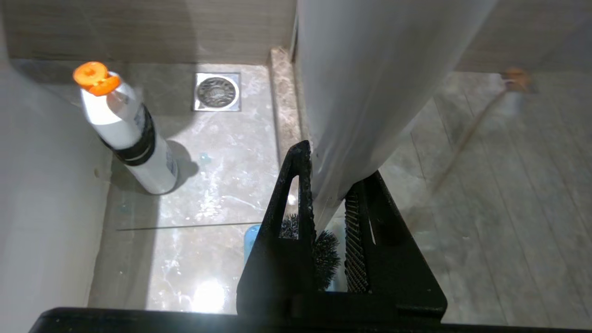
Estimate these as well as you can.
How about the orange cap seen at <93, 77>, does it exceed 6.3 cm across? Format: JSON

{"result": false}

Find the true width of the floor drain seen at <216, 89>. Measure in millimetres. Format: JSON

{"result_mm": 92}

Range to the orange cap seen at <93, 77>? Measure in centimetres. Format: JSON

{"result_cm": 30.7}

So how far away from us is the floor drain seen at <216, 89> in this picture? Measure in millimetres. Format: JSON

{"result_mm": 636}

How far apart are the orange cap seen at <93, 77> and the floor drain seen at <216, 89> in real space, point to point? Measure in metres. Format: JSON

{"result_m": 0.340}

